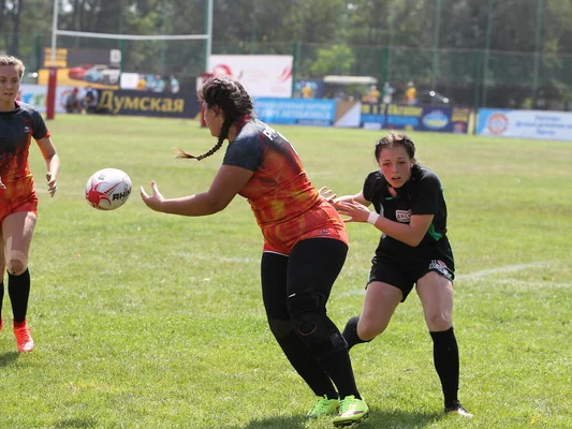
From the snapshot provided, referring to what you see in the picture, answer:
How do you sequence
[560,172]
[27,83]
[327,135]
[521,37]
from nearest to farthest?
[560,172] < [327,135] < [27,83] < [521,37]

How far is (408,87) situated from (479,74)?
385 cm

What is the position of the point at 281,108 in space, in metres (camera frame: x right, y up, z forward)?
(-0.21, 5.05, 44.94)

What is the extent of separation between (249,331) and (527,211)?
9699 millimetres

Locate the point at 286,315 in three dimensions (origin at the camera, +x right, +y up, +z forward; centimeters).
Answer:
(0, -58, 539)

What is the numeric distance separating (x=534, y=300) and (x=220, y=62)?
4389 centimetres

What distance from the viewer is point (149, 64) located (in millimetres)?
54307

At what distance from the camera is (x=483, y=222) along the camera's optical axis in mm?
14659

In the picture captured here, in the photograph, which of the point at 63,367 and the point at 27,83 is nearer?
the point at 63,367

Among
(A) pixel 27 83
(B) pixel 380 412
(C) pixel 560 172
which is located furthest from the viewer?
(A) pixel 27 83

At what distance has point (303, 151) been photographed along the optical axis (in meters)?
27.1

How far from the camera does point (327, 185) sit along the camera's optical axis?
18512 mm

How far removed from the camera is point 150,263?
1041 centimetres

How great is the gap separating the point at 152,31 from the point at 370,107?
22873 millimetres

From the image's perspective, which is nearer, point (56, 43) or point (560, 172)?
point (560, 172)

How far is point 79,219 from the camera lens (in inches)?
529

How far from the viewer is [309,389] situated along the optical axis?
20.1ft

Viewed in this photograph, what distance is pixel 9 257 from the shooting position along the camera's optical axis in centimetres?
669

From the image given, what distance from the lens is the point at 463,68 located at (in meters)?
51.8

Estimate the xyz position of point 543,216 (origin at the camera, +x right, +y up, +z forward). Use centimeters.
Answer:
(429, -3, 1571)

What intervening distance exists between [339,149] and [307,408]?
2318 centimetres

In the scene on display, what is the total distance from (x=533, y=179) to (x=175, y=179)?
8.50 metres

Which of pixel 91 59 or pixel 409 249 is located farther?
pixel 91 59
